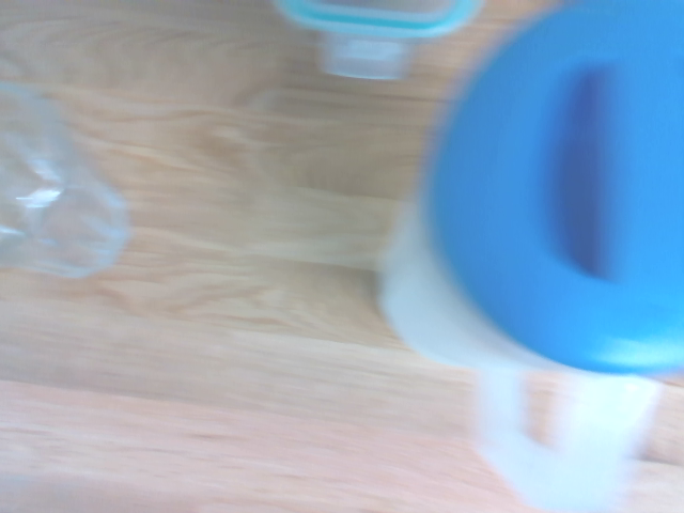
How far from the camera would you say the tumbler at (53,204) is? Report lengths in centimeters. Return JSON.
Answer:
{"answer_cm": 43.3}
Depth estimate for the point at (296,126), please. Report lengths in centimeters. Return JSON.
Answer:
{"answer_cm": 44.8}
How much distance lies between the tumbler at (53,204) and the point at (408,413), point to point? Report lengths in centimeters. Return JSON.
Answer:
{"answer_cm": 27.1}
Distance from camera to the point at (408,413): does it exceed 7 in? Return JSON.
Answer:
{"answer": true}
